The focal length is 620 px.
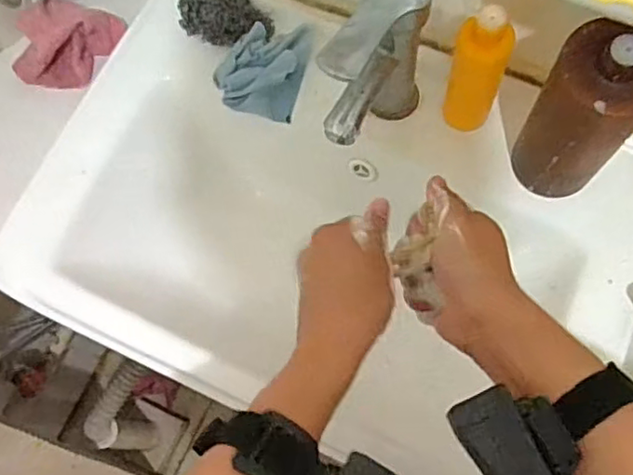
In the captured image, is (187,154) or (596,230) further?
(187,154)

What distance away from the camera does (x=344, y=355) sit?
0.349 m

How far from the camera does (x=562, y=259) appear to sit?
0.499 m

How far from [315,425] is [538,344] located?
0.125 metres

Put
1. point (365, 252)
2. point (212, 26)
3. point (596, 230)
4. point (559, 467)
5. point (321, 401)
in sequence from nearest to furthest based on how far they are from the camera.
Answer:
1. point (559, 467)
2. point (321, 401)
3. point (365, 252)
4. point (596, 230)
5. point (212, 26)

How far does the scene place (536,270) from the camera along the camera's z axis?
51.1 cm

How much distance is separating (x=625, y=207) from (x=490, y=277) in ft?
0.697

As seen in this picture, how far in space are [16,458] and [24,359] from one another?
178 millimetres

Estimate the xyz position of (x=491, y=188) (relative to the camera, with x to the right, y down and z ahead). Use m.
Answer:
(0.148, -0.041, 0.523)

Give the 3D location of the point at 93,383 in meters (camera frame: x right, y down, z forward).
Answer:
(-0.441, 0.290, 1.235)

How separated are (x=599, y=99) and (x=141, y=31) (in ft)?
1.276

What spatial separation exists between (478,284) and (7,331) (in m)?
0.743

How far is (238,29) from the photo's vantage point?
542mm

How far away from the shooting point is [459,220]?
0.365m

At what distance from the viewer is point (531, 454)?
0.928 feet

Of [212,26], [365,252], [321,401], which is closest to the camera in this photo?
[321,401]

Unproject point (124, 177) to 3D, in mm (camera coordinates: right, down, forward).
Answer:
(-169, -53, 552)

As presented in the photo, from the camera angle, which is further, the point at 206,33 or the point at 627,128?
the point at 206,33

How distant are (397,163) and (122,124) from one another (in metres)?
0.244

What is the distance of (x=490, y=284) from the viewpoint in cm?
34.1

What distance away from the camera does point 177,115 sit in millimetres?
564

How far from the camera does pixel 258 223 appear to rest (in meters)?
0.584

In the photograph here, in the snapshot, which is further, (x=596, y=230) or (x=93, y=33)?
(x=93, y=33)
